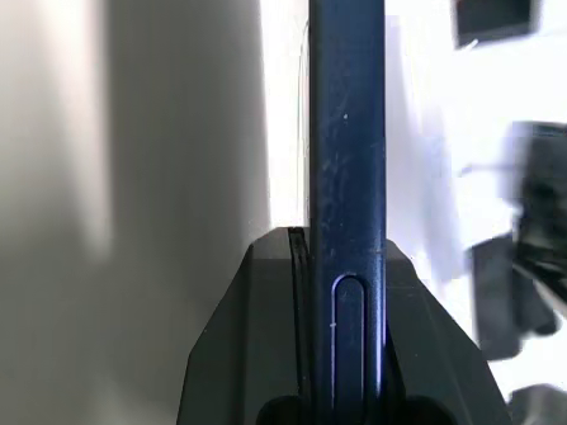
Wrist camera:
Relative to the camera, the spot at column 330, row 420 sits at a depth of 61 mm.
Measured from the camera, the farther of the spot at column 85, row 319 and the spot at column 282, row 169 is the spot at column 282, row 169.
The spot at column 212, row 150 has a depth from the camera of 129 mm.
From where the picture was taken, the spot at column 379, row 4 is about 65 mm away.
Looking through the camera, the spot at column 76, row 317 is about 86 mm away.
